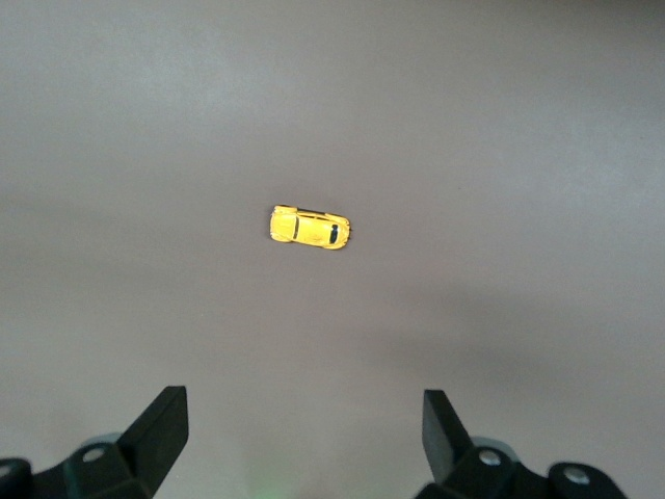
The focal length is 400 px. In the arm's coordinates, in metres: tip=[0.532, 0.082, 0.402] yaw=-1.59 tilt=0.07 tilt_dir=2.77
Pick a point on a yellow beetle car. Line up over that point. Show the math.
Yellow beetle car: at (319, 229)
Spot straight below the gripper: (330, 245)
Error right in the picture ≈ -0.014 m
Error up in the picture ≈ 0.023 m
Picture right, in the arm's axes = (cos(yaw), sin(yaw)) = (cos(-1.59), sin(-1.59)) = (-0.019, -1.000)
Picture up, in the arm's axes = (-sin(yaw), cos(yaw)) = (1.000, -0.019)
Move = error right × picture right + error up × picture up = -0.014 × (-0.019, -1.000) + 0.023 × (1.000, -0.019) = (0.023, 0.014) m
New position = tip + move = (0.532, 0.082) + (0.023, 0.014) = (0.555, 0.096) m
Length of the move = √(0.023² + 0.014²) = 0.027 m
Lined up before the move (within 0.02 m)? 0.027 ≥ 0.02, so no
